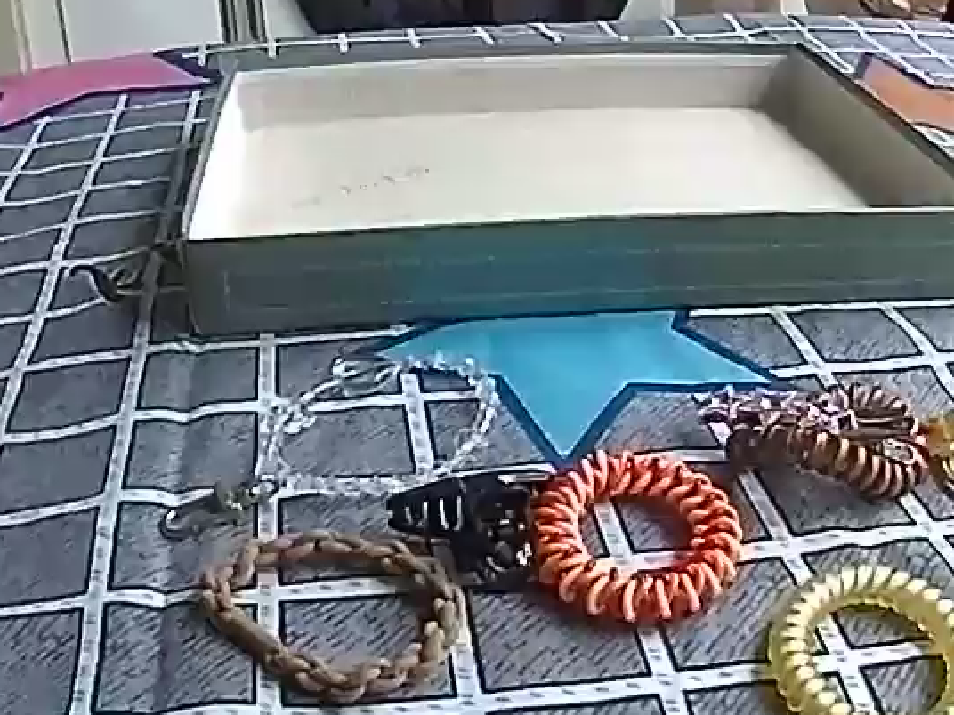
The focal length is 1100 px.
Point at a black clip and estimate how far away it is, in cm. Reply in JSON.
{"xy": [476, 518], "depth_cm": 26.0}
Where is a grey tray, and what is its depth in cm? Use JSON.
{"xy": [495, 182], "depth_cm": 44.4}
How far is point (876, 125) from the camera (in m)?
0.428
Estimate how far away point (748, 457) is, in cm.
28.6
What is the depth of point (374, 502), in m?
0.289
